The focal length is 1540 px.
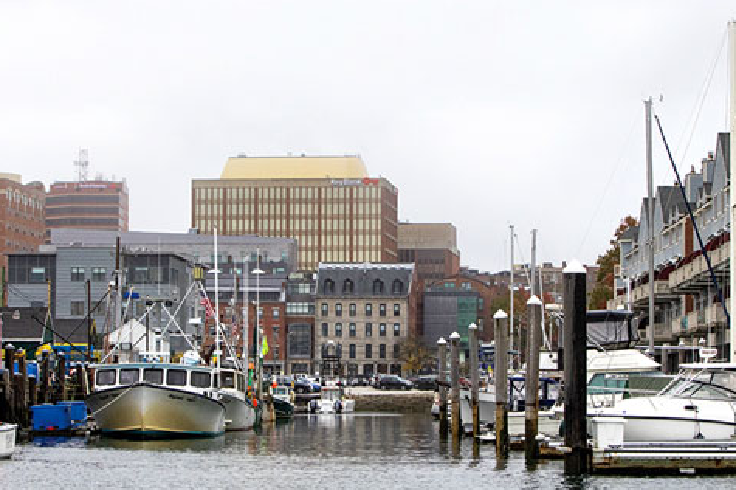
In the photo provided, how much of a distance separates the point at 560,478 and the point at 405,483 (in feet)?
14.8

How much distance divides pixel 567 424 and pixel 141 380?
110 feet

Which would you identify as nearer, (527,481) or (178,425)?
(527,481)

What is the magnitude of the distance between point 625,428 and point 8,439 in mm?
21504

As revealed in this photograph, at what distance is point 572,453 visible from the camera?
4407 cm

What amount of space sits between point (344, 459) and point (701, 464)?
1655 centimetres

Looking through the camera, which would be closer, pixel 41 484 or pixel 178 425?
pixel 41 484

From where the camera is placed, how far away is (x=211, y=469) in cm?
5241

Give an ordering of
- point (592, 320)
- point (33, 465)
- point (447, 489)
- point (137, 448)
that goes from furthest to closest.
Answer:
point (592, 320), point (137, 448), point (33, 465), point (447, 489)

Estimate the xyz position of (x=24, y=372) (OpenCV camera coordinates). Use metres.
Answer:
(-17.46, 6.49, 77.54)

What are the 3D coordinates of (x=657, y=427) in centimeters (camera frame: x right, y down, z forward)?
(900, 567, 4861)

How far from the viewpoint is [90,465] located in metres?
52.5

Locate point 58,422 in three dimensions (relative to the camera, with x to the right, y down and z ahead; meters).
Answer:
(-15.14, 8.68, 74.72)

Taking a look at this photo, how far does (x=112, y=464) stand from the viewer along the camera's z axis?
2109 inches

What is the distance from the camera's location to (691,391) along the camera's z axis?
4972 centimetres

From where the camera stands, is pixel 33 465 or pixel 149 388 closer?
pixel 33 465

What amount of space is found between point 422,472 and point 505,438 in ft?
19.7

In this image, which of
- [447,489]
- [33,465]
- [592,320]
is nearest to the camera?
[447,489]

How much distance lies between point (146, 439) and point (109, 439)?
5.69ft

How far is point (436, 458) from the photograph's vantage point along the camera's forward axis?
57.5 meters

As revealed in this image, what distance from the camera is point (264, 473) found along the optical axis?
1974 inches

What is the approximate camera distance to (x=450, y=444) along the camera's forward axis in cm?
6798

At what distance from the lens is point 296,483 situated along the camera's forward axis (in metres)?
46.3
